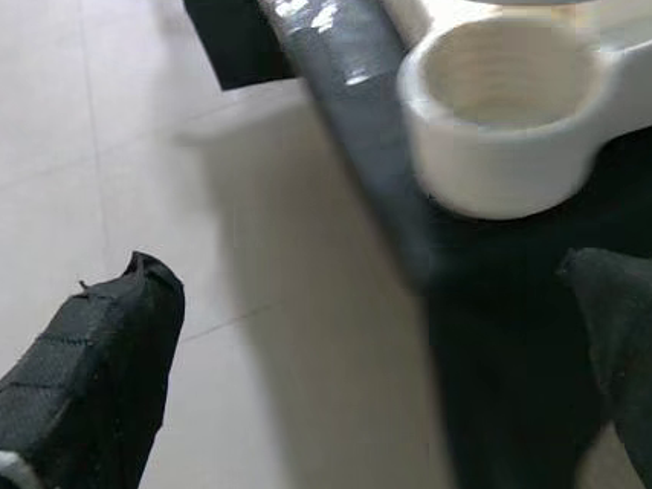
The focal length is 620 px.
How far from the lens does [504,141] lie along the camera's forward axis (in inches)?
6.78

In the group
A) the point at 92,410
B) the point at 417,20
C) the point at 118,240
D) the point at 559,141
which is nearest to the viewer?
the point at 92,410

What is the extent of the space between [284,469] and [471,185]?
2.536 ft

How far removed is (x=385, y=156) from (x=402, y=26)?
2.92 inches

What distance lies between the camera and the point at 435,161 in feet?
0.65

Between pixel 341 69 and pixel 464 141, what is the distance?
0.11 meters

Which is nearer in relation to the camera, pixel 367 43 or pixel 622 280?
pixel 622 280

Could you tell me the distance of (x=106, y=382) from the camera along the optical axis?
0.07 m

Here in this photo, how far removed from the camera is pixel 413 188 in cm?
22.5

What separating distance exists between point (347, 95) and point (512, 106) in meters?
0.07

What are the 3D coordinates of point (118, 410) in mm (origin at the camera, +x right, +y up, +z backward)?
(-25, -20, -77)

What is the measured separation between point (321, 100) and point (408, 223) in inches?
3.17

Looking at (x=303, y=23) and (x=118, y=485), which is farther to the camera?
(x=303, y=23)

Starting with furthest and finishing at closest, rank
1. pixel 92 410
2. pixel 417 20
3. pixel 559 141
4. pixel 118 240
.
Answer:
pixel 118 240
pixel 417 20
pixel 559 141
pixel 92 410

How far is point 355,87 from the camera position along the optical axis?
0.869 feet

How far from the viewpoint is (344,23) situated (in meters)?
0.29

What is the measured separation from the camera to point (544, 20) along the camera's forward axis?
197mm

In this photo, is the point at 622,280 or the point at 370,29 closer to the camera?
the point at 622,280

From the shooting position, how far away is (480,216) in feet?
0.67

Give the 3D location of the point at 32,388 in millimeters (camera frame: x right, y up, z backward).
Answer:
(-31, -15, -67)

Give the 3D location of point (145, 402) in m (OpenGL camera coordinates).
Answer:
(-0.024, -0.021, -0.086)

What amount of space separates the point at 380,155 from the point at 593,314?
150mm

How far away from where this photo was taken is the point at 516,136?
0.17m
